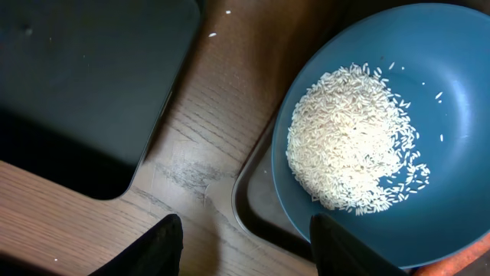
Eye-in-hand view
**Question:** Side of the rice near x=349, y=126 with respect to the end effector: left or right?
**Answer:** Right.

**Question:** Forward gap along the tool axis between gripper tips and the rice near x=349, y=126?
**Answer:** About 12.8 centimeters.

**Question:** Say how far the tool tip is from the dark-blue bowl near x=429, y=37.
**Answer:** About 20.0 centimeters.

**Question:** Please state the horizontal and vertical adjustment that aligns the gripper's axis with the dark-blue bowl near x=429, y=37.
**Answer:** 13.9 centimeters to the right and 5.9 centimeters up.

